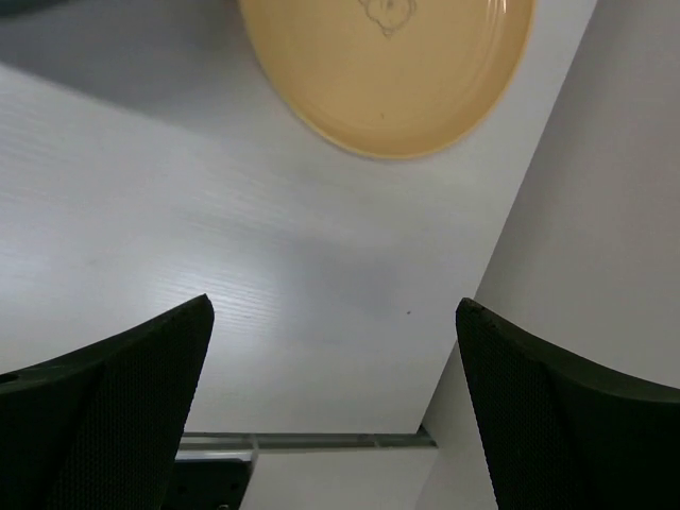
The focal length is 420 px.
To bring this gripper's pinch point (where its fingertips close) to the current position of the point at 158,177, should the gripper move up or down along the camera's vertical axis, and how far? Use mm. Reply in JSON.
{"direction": "up", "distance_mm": 63}

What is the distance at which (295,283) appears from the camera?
30.6 cm

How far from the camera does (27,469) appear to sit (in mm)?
66

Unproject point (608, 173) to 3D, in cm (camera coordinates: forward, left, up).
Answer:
(32.3, -20.2, 6.1)

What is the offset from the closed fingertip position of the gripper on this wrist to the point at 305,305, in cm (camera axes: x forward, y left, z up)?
(16.6, 2.7, -2.1)

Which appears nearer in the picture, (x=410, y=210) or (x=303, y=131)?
(x=303, y=131)

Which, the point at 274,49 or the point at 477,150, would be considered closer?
the point at 274,49

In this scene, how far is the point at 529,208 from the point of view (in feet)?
1.208

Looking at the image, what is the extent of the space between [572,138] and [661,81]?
69mm

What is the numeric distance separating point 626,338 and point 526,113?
19.0 cm

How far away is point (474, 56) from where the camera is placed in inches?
12.04

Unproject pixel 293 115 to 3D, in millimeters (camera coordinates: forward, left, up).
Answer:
(269, 36, 88)

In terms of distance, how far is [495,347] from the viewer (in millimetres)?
107

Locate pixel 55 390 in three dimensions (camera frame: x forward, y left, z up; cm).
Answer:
(7.1, 5.1, -2.4)

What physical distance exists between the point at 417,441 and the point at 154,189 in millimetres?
332

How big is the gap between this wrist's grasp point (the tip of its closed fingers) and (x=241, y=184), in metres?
0.150

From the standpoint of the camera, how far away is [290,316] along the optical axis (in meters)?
0.312

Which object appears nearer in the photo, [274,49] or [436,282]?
[274,49]

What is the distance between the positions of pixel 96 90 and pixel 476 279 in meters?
0.317

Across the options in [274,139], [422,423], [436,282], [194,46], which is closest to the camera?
[194,46]

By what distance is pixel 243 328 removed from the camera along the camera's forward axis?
300mm

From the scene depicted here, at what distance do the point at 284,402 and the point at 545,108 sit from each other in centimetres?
32.6

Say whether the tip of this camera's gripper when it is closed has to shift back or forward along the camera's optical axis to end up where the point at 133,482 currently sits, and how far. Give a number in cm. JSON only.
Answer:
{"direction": "back", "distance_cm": 5.3}

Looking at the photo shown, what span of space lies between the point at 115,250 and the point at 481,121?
26.3 cm

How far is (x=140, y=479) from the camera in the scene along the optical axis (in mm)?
99

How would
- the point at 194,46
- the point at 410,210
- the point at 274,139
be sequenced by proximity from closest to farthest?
the point at 194,46, the point at 274,139, the point at 410,210

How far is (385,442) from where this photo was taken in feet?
1.287
